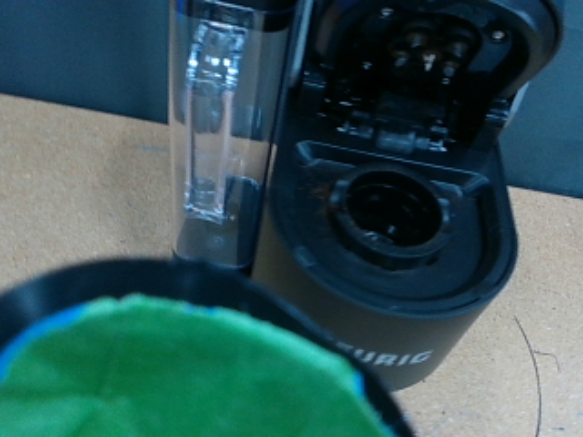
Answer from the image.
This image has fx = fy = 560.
(1) Need depth of the machine located at column 392, row 274 from the camera.
A. 247 millimetres
B. 441 millimetres
Solution: A
(2) What is the depth value of the surface at column 82, row 252?
A. 534 millimetres
B. 1089 millimetres
Solution: A
(3) Which is closer: the surface at column 430, row 406, the surface at column 117, row 193?
A. the surface at column 430, row 406
B. the surface at column 117, row 193
Solution: A
(4) Depth-wise, which is further back, the surface at column 560, row 40 or the surface at column 276, row 53?
A. the surface at column 560, row 40
B. the surface at column 276, row 53
Solution: B
